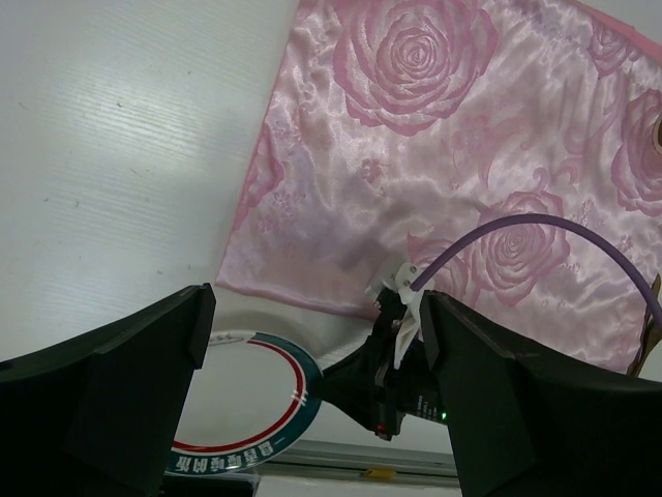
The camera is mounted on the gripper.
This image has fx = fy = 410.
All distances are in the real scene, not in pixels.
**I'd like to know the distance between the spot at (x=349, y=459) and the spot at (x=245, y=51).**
My estimate is 458 millimeters.

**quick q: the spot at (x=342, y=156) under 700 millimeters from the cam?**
Yep

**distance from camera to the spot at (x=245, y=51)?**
It's 347 millimeters away.

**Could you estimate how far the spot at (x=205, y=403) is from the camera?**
Somewhere near 419 millimeters.

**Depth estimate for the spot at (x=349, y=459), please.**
Looks like 491 millimeters.

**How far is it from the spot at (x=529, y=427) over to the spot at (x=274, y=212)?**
Just about 334 millimeters.

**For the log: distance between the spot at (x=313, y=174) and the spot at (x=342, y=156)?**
Best guess: 33 millimeters.

